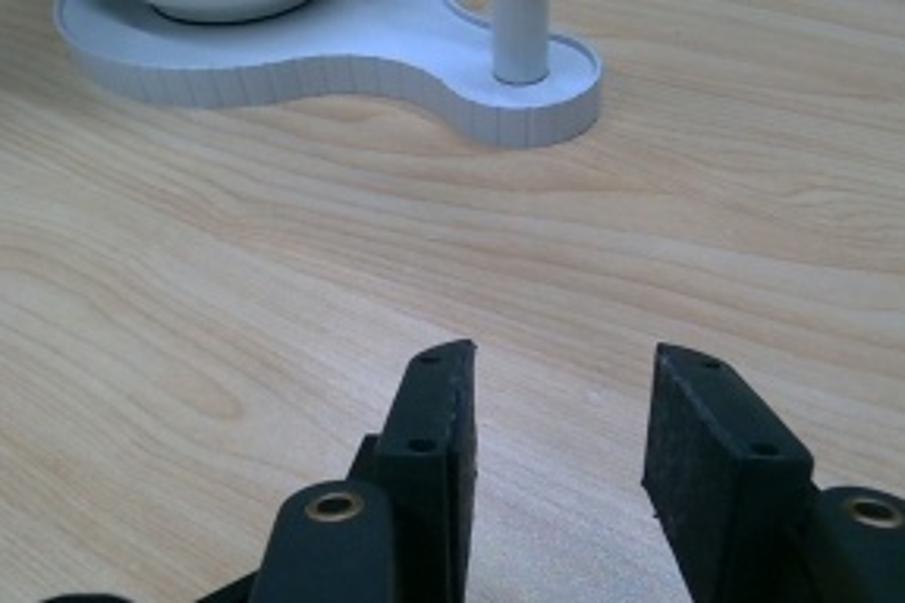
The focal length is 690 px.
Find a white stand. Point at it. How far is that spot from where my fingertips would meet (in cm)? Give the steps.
Where the fingertips would meet: at (561, 416), depth ~ 11.2 cm
White stand: at (384, 48), depth ~ 25.5 cm
Forward = object depth - fingertip depth = 25.5 - 11.2 = 14.3 cm
Right of the fingertips ~ -5.5 cm
Down from the fingertips ~ -12.9 cm
Straight-line distance = sqrt(forward**2 + right**2 + down**2) = sqrt(14.3**2 + (-5.5)**2 + (-12.9)**2) = 20.0 cm
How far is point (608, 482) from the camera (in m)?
0.152
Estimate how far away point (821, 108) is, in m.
0.251
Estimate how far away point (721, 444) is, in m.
0.077
